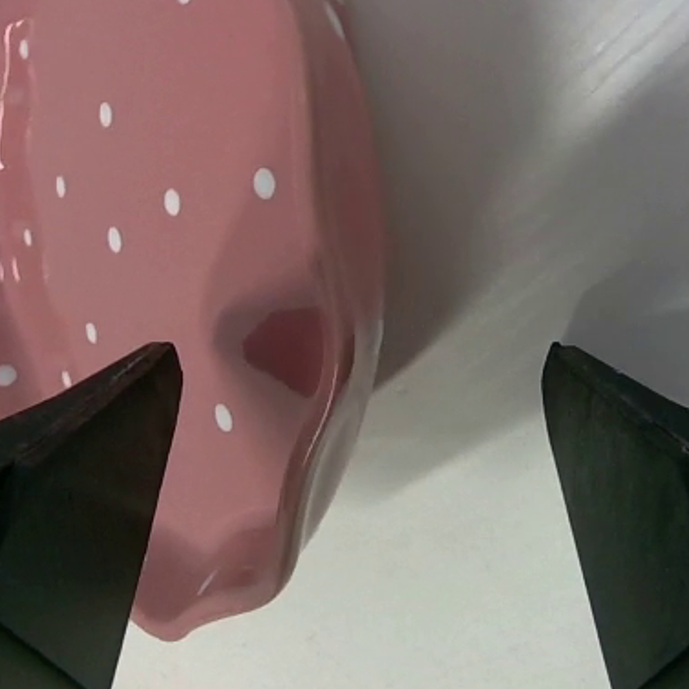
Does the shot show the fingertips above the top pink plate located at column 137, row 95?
No.
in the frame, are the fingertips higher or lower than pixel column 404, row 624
The fingertips are higher in the frame.
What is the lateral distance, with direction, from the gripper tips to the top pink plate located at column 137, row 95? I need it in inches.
2.3 inches to the left, roughly.
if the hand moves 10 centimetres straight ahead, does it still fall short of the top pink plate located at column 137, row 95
no
